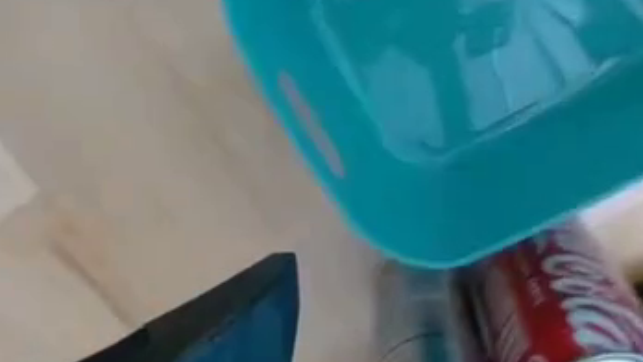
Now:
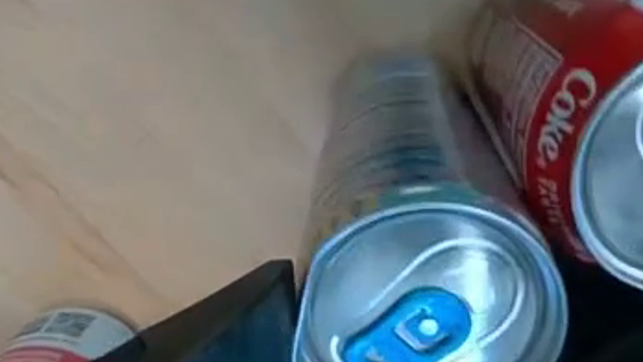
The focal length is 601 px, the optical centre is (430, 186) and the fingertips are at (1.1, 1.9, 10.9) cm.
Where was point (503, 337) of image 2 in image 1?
out of view
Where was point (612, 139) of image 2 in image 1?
out of view
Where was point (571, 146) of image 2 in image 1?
out of view
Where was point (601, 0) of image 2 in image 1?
[552, 301]
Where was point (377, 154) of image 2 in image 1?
out of view
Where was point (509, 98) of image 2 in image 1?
[499, 339]
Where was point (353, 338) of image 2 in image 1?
out of view
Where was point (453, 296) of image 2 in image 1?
out of view
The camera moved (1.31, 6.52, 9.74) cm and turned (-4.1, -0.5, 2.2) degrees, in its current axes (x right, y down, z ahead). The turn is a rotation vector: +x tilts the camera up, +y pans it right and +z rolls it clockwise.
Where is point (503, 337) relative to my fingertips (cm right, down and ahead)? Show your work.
In image 1: out of view, so can't triangulate
Depth ≈ 10.9 cm
Right of the camera = (x − centre x) × depth ÷ focal length = (503 − 430) × 10.9 ÷ 601 = 1.3 cm
Down from the camera = (y − centre y) × depth ÷ focal length = (337 − 186) × 10.9 ÷ 601 = 2.7 cm
From the fingertips = (right, down, depth) − fingertips = (1.3, 2.7, 10.9) − (1.1, 1.9, 10.9) = (0.2, 0.8, 0.0) cm
Between the fingers? yes
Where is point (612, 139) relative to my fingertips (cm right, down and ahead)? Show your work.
In image 1: out of view, so can't triangulate
Depth ≈ 11.3 cm
Right of the camera = (x − centre x) × depth ÷ focal length = (612 − 430) × 11.3 ÷ 601 = 3.4 cm
Down from the camera = (y − centre y) × depth ÷ focal length = (139 − 186) × 11.3 ÷ 601 = -0.9 cm
From the fingertips = (right, down, depth) − fingertips = (3.4, -0.9, 11.3) − (1.1, 1.9, 10.9) = (2.3, -2.8, 0.4) cm
Between the fingers? no
